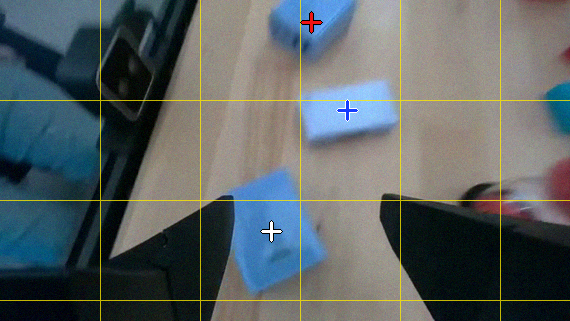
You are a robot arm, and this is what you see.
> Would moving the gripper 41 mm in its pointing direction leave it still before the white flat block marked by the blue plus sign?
Yes.
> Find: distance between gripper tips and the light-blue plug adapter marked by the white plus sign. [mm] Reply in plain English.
The light-blue plug adapter marked by the white plus sign is 54 mm away.
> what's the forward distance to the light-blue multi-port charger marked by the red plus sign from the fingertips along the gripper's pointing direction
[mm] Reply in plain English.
Still 136 mm.
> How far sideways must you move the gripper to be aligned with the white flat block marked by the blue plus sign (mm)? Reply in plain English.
About 33 mm right.
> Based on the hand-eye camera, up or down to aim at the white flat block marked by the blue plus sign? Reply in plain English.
I'd say up.
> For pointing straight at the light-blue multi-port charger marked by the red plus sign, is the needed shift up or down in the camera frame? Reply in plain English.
In the picture, up.
